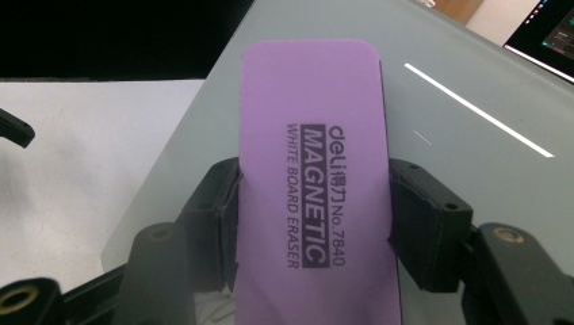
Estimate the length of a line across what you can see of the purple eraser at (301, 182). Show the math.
Actual size ≈ 4.5 cm
Opposite edges: (241, 182), (387, 182)
Size in the image = 387 - 241 = 146 px
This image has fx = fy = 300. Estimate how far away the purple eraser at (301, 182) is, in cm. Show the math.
Depth = focal length · actual size / size in the image = 300 · 4.5 / 146 = 9.2 cm
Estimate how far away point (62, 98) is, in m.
0.396
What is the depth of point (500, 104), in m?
0.120
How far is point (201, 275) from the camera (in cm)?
7.2
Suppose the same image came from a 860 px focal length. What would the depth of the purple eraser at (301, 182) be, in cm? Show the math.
Depth = focal length · actual size / size in the image = 860 · 4.5 / 146 = 26.5 cm
